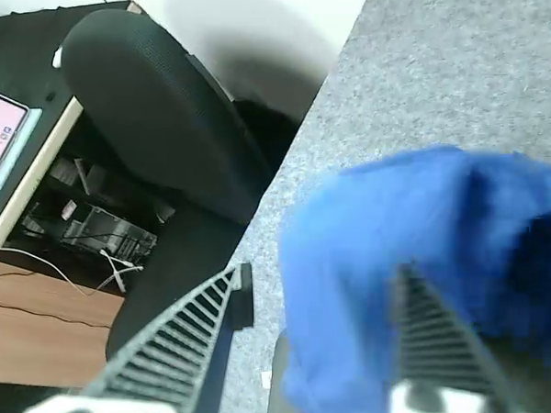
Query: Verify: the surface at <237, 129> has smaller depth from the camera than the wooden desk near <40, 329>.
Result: Yes
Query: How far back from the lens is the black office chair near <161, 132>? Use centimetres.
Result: Roughly 67.7 centimetres
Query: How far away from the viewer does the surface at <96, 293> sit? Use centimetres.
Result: Roughly 110.9 centimetres
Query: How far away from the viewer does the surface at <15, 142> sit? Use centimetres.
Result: Roughly 88.8 centimetres
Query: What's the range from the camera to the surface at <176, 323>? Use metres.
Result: Roughly 0.100 metres
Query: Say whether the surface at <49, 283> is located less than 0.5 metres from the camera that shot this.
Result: No
